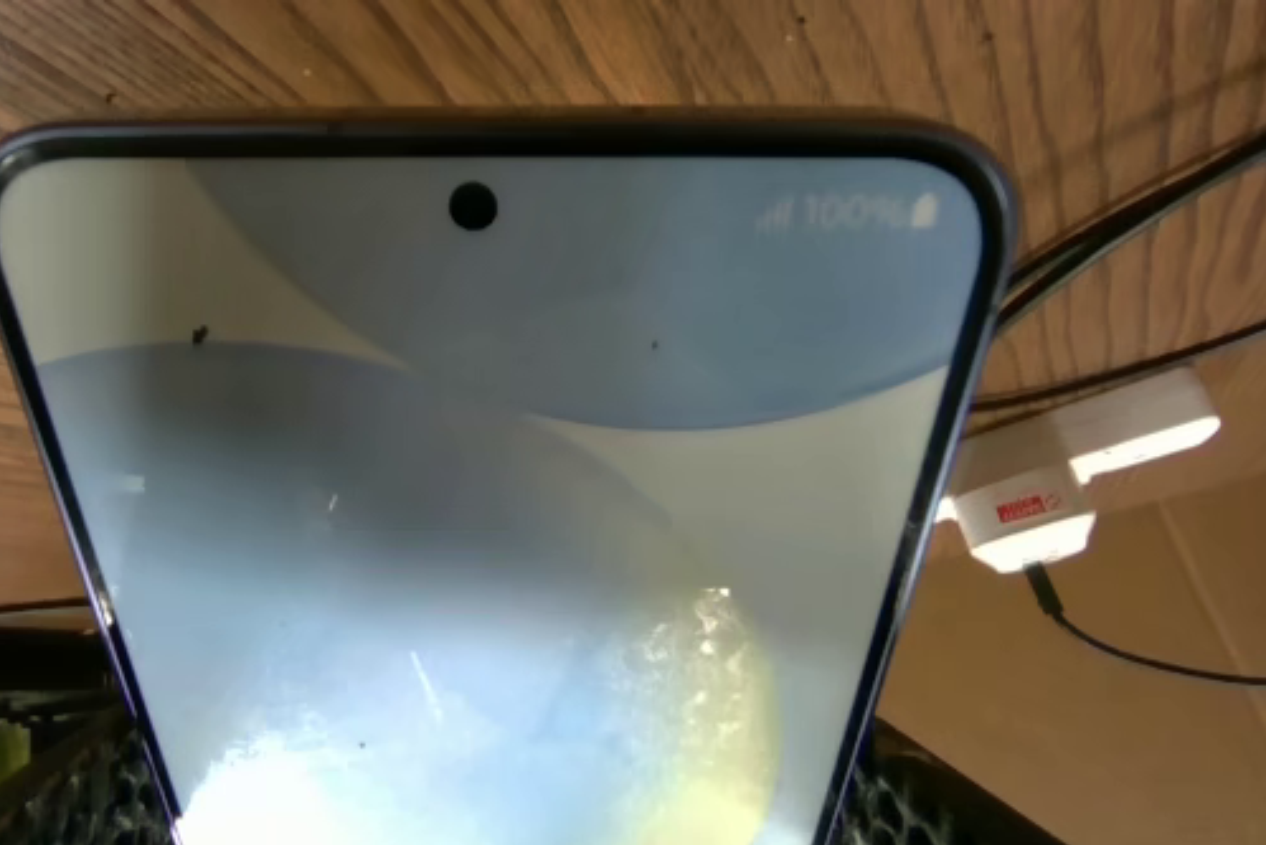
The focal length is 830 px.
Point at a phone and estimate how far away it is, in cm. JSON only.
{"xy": [488, 508], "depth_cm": 7.2}
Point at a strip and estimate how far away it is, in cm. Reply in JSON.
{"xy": [1082, 470], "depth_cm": 36.3}
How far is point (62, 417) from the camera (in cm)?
6.9
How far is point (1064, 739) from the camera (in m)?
0.659
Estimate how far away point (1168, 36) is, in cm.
15.3
